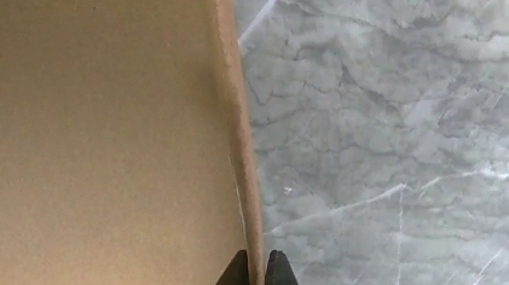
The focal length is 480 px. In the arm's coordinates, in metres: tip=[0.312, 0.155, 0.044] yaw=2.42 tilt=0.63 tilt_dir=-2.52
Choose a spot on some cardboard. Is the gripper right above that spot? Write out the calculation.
Cardboard: at (71, 193)
Where the gripper would land: (252, 230)
Gap right in the picture ≈ -0.063 m
Gap up in the picture ≈ 0.018 m
Picture right, in the arm's axes = (cos(yaw), sin(yaw)) = (cos(2.42), sin(2.42)) = (-0.751, 0.661)
Picture up, in the arm's axes = (-sin(yaw), cos(yaw)) = (-0.661, -0.751)
Move = gap right * picture right + gap up * picture up = -0.063 * (-0.751, 0.661) + 0.018 * (-0.661, -0.751) = (0.035, -0.055) m
Target = tip + move = (0.312, 0.155) + (0.035, -0.055) = (0.347, 0.100) m
Distance to move = sqrt(0.035^2 + (-0.055)^2) = 0.065 m
Lined up (within 0.02 m)? 0.065 >= 0.02, so no
